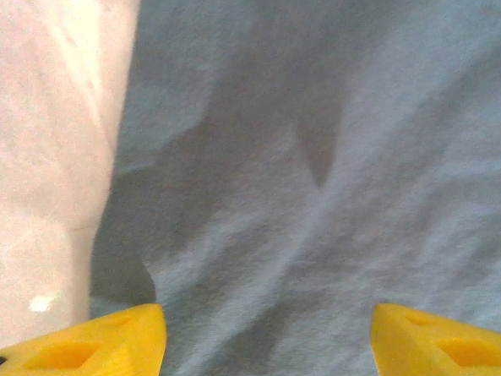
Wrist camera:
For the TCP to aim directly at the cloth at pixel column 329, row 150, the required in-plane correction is 2.0 cm to the right and 3.8 cm up.
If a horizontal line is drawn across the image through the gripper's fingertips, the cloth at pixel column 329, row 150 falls above it.
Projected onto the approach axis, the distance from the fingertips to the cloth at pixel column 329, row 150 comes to 3.5 cm.
